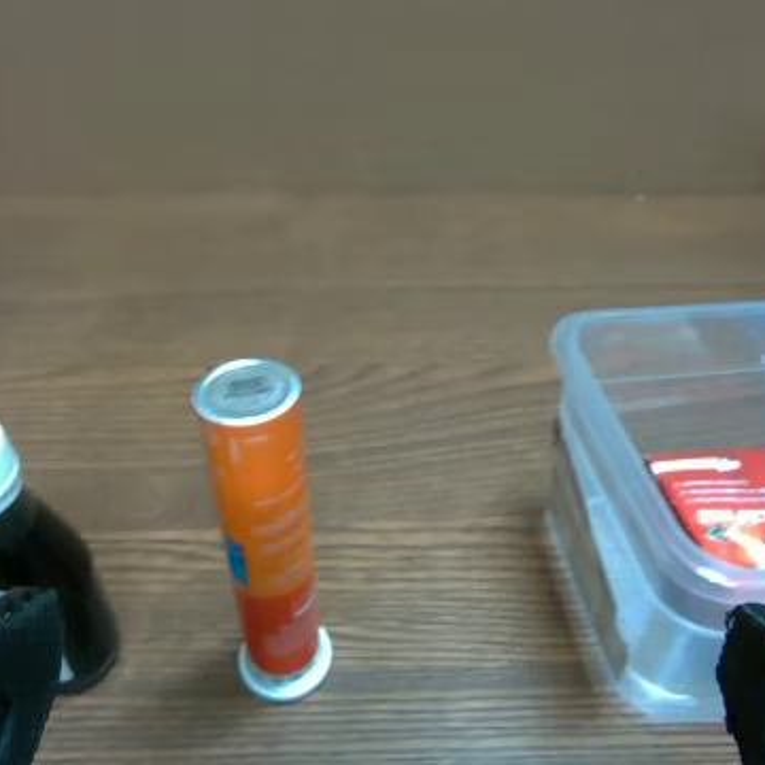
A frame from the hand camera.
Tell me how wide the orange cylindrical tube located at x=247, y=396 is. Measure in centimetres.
2.5 centimetres, roughly.
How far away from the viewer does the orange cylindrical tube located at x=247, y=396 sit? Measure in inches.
That's 7.1 inches.
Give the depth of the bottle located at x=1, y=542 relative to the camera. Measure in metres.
0.206 metres, roughly.
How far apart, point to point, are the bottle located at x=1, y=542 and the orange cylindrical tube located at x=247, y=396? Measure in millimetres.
Looks like 95 millimetres.
